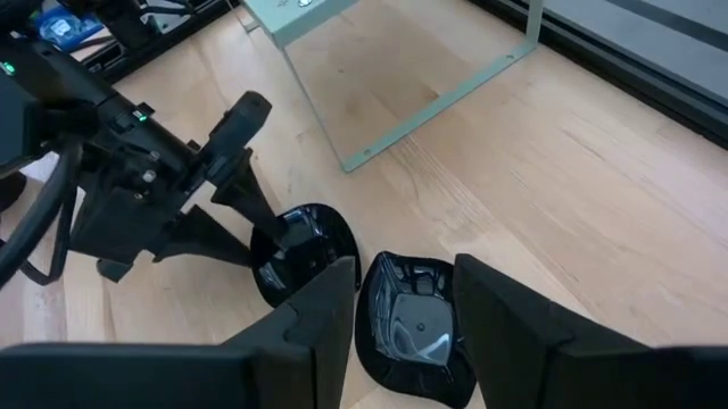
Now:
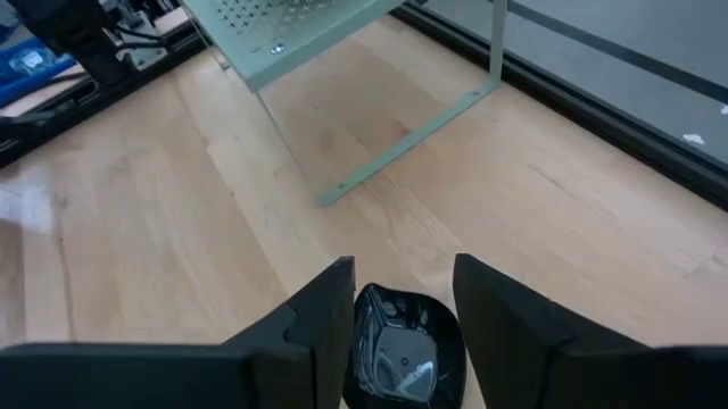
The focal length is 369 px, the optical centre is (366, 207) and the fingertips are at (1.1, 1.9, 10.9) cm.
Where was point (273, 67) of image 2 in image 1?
[300, 20]
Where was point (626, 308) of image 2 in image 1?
[665, 284]
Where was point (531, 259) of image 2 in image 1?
[563, 230]
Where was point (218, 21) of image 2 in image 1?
out of view
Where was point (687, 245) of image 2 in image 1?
out of view
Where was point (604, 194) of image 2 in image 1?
[646, 163]
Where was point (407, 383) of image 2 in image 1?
[423, 348]
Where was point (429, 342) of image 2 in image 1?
[446, 307]
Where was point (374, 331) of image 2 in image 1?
[390, 294]
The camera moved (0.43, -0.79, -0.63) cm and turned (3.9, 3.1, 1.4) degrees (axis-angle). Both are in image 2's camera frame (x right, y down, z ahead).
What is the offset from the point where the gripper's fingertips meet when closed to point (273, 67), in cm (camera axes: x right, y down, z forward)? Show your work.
Match in image 1: (300, 20)
Lens distortion: small
Without the rotation = (300, 20) rotated by (-3.9, -3.1, -1.4) degrees = (277, 51)
Shift in y = 51 - 67 = -16 px
Pixels from centre = 51 - 207 = -156 px
Depth = (focal length * move down - pixels from centre * move ahead) / shift = (369 * (-0.79) - (-156) * (-0.63)) / (-16) = (-291.51 - 98.28) / (-16) = -389.79 / (-16) = 24.4 cm
Right of the camera = (x - centre x) * depth / focal length = (273 - 366) * 24.4 / 369 = -6.1 cm
Down from the camera = (y - centre y) * depth / focal length = (67 - 207) * 24.4 / 369 = -9.3 cm
Offset = (right, down, depth) - fingertips = (-6.1, -9.3, 24.4) - (1.1, 1.9, 10.9) = (-7.2, -11.2, 13.5) cm
Would the fingertips close on that exact spot? no
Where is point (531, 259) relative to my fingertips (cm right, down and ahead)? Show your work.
Match in image 1: (563, 230)
Lens distortion: small
Without the rotation = (563, 230) rotated by (-3.9, -3.1, -1.4) degrees = (540, 250)
Shift in x = 540 - 531 = 9 px, too small to triangulate
Depth ≈ 28.0 cm
Right of the camera = (x - centre x) * depth / focal length = (531 - 366) * 28.0 / 369 = 12.5 cm
Down from the camera = (y - centre y) * depth / focal length = (259 - 207) * 28.0 / 369 = 3.9 cm
Offset = (right, down, depth) - fingertips = (12.5, 3.9, 28.0) - (1.1, 1.9, 10.9) = (11.4, 2.0, 17.1) cm
Would the fingertips close on that exact spot? no
